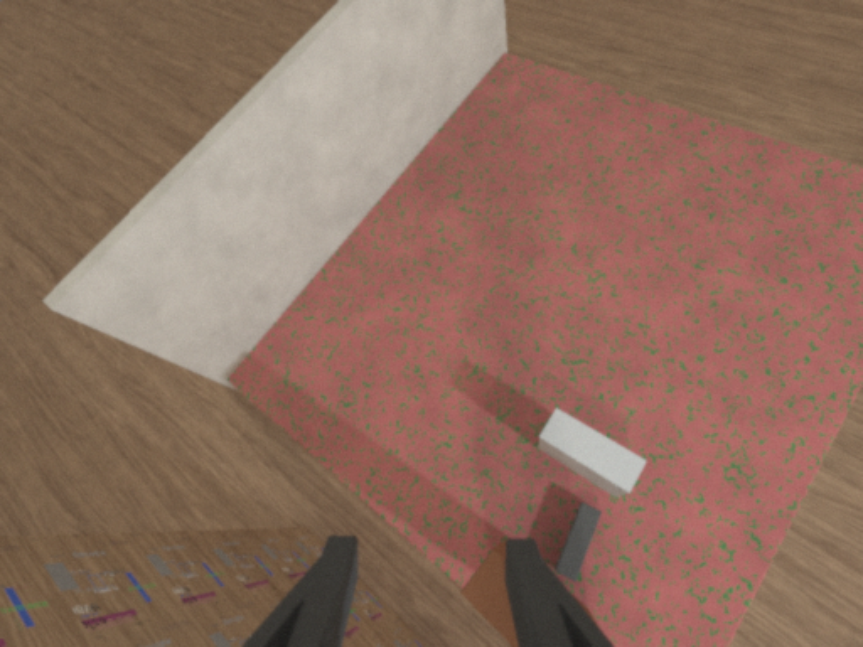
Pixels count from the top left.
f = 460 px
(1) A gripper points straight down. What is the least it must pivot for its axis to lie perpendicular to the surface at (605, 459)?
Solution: 0°.
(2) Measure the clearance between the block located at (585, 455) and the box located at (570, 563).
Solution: 0.026 metres.
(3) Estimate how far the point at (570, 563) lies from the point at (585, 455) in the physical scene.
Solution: 0.130 metres.
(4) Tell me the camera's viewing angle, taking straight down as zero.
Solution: 26°.
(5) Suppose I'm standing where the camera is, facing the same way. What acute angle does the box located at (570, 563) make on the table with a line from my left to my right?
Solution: 63°.
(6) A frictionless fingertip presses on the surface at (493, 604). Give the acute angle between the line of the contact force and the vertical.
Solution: 0°.
